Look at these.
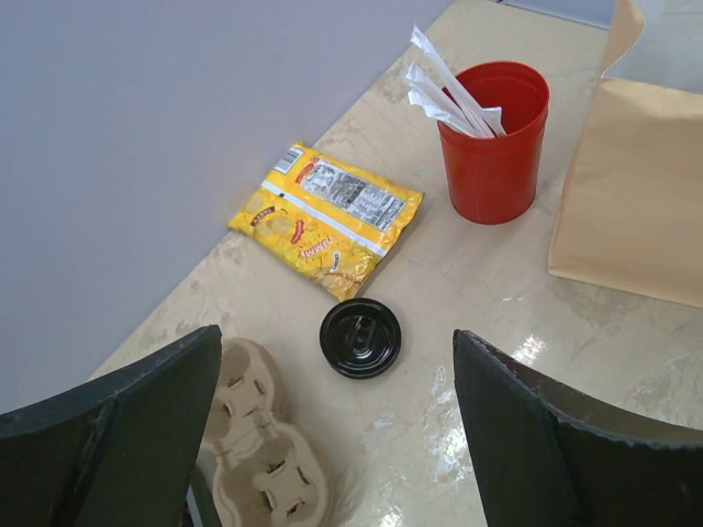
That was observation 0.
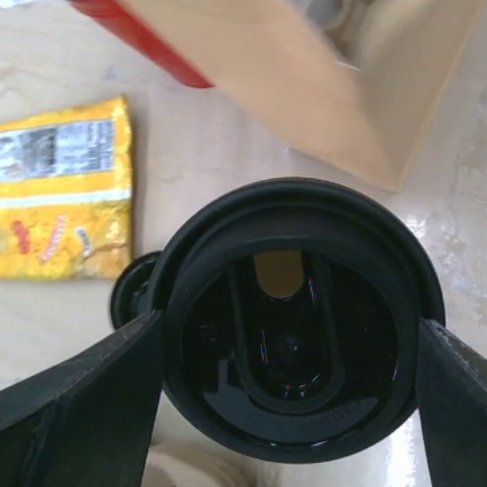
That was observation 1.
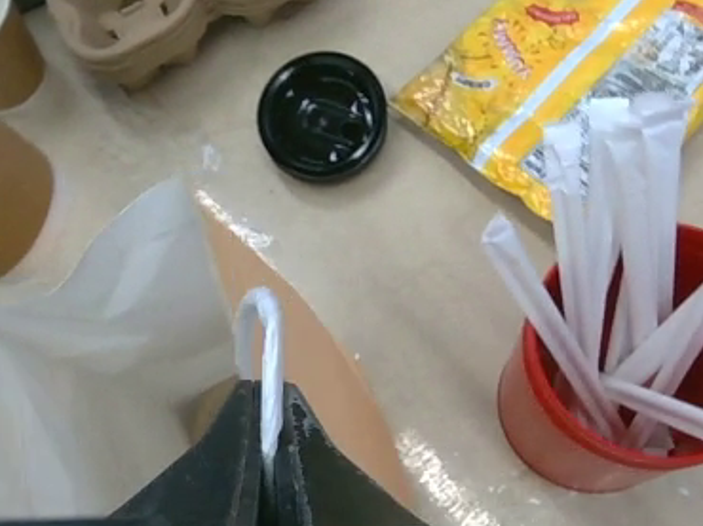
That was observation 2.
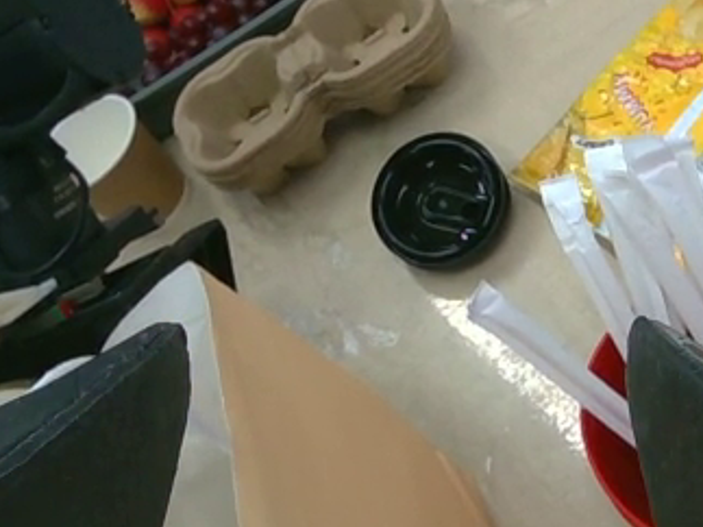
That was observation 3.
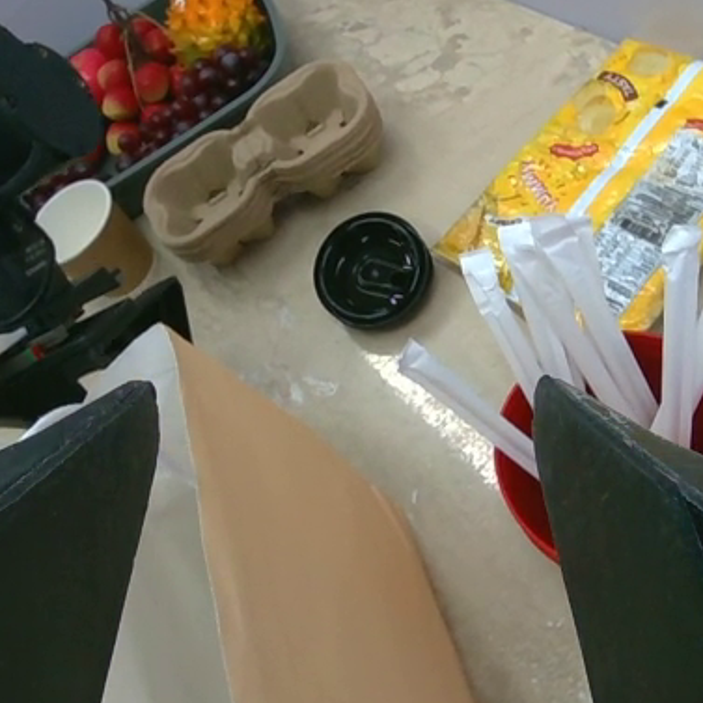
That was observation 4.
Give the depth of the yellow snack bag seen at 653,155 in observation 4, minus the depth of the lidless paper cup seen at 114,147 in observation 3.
-4.9 inches

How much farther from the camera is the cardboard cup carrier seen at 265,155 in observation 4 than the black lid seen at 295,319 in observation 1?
18.1 inches

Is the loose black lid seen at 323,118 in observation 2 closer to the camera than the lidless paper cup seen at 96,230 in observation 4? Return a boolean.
True

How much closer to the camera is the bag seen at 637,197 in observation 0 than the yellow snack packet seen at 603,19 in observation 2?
7.1 inches

